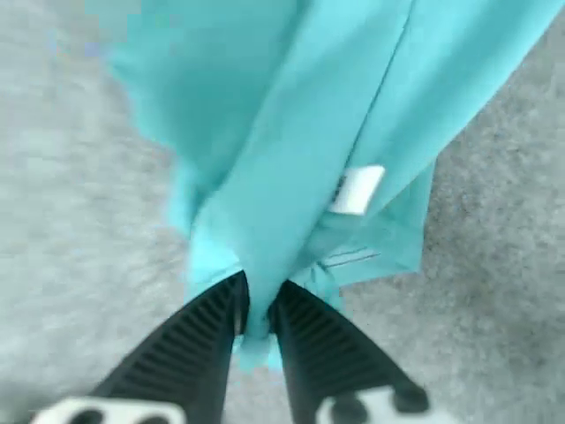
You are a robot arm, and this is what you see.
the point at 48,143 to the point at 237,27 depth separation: 4.0cm
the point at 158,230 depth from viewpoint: 20.9cm
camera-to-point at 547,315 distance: 19.0cm
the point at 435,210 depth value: 18.4cm
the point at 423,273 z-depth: 19.3cm
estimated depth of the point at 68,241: 21.9cm
